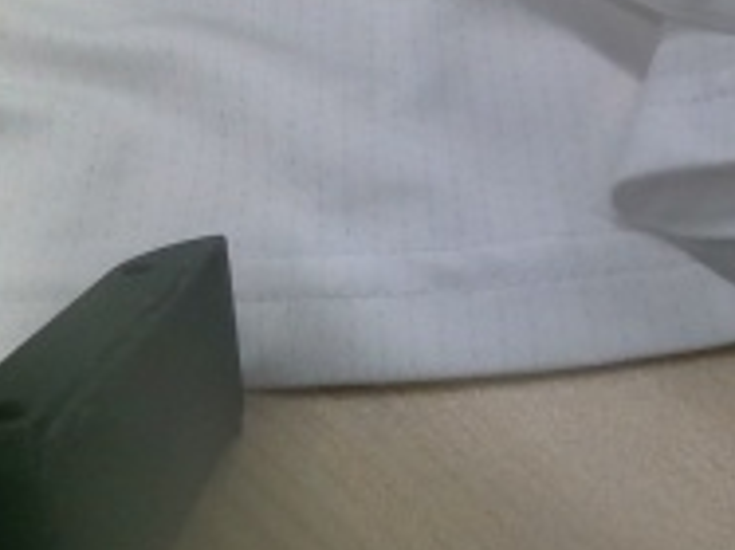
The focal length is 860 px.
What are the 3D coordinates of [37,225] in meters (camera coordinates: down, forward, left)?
(-0.007, 0.123, 0.044)

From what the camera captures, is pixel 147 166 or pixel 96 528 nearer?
pixel 96 528

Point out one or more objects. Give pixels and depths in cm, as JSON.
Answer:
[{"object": "hem", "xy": [461, 288], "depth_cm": 11.1}]

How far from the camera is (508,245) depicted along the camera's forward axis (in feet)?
0.369

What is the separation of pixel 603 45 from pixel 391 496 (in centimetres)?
7.2

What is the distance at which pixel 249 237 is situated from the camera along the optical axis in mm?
119

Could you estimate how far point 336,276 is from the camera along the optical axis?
0.374 ft

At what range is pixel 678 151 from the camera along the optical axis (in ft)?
0.345

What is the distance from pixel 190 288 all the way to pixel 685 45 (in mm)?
77

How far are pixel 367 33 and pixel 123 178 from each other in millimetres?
42

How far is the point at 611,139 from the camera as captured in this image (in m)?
0.118

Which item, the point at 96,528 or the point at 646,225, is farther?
the point at 646,225

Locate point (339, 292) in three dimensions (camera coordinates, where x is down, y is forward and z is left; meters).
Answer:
(0.002, 0.113, 0.003)

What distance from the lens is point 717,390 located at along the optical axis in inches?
4.02

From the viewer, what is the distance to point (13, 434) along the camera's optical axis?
63 mm

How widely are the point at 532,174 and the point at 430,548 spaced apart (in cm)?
5.1

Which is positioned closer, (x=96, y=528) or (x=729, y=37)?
(x=96, y=528)

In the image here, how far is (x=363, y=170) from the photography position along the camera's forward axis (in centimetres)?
12.0
